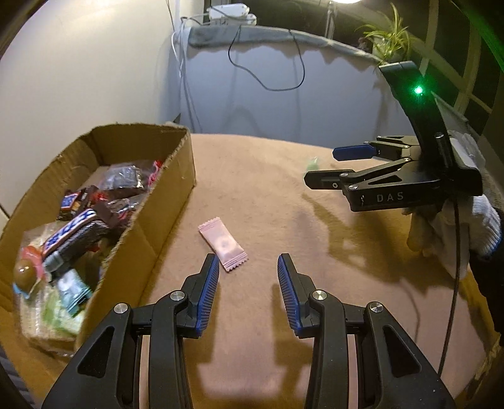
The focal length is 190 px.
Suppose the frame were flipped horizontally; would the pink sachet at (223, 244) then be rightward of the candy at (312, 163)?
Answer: yes
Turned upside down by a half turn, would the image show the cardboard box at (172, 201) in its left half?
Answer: no
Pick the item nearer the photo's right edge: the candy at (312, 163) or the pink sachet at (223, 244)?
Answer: the candy
